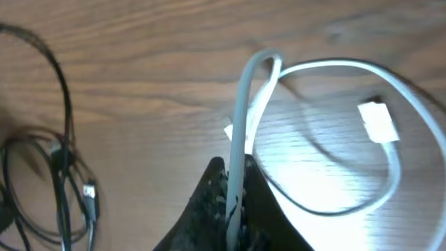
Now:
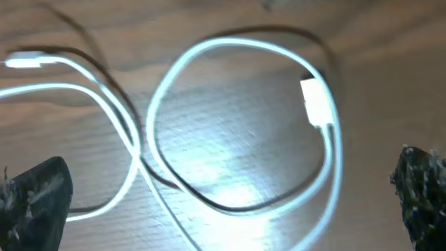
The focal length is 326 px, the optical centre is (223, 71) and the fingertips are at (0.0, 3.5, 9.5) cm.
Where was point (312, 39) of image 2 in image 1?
[379, 66]
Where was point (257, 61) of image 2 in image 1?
[324, 84]
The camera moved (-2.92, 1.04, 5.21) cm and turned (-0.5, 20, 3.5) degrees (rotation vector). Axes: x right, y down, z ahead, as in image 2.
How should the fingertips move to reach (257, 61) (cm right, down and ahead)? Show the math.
In image 1: (324, 84)
Lens distortion: small
Corrected for the turn = (324, 84) rotated by (0.5, -20, -3.5) degrees = (208, 78)
Disparity in x = 208 - 257 = -49 px
Pixels from centre = 208 - 223 = -15 px
Depth = (focal length · move right - pixels from centre · move ahead) / disparity = (326 · (-2.92) - (-15) · 5.21) / (-49) = (-951.92 - (-78.15)) / (-49) = -873.77 / (-49) = 17.8 cm
Right of the camera = (x - centre x) · depth / focal length = (257 - 223) · 17.8 / 326 = 1.9 cm
Down from the camera = (y - centre y) · depth / focal length = (61 - 71) · 17.8 / 326 = -0.5 cm
Offset = (right, down, depth) - fingertips = (1.9, -0.5, 17.8) - (0.0, 3.5, 9.5) = (1.9, -4.0, 8.3) cm
Would the fingertips close on that exact spot? no
